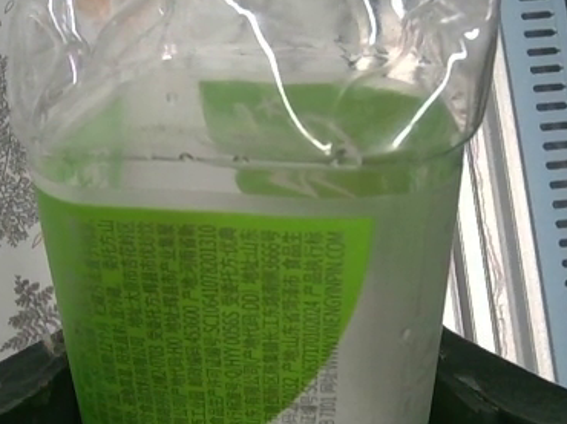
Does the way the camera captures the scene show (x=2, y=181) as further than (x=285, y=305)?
Yes

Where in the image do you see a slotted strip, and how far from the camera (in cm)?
(544, 81), 34.9 cm

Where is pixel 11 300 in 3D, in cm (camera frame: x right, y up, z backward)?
(-14.5, -4.7, -31.2)

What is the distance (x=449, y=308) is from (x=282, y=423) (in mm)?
276

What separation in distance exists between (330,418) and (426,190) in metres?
0.03

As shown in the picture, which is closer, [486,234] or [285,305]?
[285,305]

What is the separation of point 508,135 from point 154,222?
1.044 feet

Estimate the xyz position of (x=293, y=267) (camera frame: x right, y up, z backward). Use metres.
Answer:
(0.001, -0.006, -0.061)

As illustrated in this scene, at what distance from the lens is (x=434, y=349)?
79 millimetres

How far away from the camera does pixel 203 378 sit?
0.07 meters

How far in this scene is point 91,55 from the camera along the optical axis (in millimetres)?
65

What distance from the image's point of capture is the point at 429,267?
68 millimetres

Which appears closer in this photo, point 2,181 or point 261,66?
point 261,66

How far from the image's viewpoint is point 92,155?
0.06m

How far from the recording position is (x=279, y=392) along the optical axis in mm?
67

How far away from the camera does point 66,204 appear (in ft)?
0.20

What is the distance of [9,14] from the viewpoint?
0.33 m
